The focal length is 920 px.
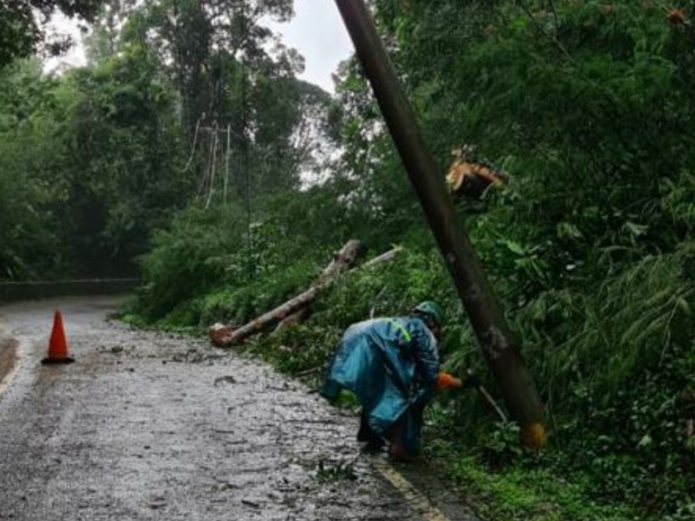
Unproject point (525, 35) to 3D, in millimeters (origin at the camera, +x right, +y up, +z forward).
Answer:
(2029, 2559, 10420)

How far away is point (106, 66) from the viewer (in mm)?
50302

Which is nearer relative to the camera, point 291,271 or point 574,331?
point 574,331

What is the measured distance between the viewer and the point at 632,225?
9283 mm

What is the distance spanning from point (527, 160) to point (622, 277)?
2.08 meters

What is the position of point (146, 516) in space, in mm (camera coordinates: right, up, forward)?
(-1384, -1759, 6339)

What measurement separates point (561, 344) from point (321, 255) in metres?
13.2

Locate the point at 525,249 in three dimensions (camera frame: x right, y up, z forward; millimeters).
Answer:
(1946, 117, 9991)

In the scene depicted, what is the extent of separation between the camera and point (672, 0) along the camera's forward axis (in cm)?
997

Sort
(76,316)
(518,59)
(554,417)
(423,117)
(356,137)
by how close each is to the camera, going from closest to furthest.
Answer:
(554,417) < (518,59) < (423,117) < (356,137) < (76,316)

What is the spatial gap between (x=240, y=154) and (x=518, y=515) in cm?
3900

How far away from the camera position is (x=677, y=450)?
677cm

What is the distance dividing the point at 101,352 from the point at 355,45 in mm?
11867

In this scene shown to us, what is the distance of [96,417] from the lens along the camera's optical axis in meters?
10.3

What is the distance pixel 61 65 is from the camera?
78953mm

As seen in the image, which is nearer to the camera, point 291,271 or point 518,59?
point 518,59

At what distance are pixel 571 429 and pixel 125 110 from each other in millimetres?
44189

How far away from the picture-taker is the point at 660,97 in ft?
31.2

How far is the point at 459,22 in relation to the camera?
11.9 meters

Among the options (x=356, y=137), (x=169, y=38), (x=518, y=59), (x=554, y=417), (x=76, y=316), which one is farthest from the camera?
(x=169, y=38)

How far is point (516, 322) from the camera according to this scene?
30.4ft

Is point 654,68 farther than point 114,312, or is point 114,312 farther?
point 114,312

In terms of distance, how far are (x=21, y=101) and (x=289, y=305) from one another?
3206 cm
